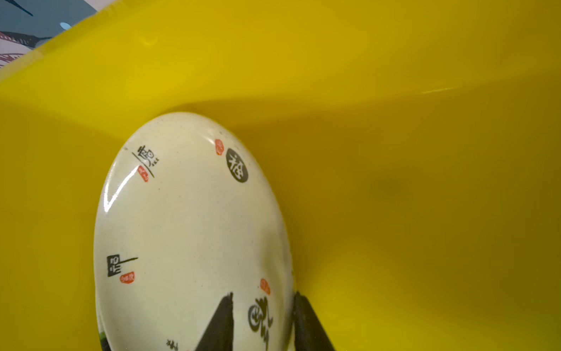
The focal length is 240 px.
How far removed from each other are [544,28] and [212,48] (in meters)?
0.117

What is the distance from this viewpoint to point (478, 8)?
0.261ft

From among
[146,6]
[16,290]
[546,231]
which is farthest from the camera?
[16,290]

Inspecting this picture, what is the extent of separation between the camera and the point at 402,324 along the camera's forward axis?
11.6cm

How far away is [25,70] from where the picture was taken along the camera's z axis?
110mm

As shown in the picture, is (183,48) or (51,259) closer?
(183,48)

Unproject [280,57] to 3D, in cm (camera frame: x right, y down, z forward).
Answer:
(0.0, -4.6, 10.0)

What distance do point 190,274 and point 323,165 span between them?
0.100 meters

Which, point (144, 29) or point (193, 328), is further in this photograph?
point (193, 328)

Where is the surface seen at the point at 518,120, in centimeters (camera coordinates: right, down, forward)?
(10.3, -2.3, 11.1)

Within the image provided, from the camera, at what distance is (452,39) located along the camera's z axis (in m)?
0.091

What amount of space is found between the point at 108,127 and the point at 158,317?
0.420 ft

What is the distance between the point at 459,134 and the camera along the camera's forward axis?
0.388 ft

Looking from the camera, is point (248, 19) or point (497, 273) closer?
point (248, 19)

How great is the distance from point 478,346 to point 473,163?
0.237ft

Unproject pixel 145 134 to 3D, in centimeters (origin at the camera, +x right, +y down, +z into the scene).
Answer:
(-8.4, -2.4, 14.2)

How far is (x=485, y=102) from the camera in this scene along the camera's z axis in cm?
11.6

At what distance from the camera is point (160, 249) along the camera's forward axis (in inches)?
6.00

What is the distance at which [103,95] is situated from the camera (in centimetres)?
12.9

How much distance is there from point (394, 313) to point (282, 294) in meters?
0.057

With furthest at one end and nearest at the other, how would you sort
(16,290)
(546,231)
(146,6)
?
(16,290) → (546,231) → (146,6)

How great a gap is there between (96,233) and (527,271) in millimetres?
231

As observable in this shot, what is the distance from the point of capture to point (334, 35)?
0.090 metres
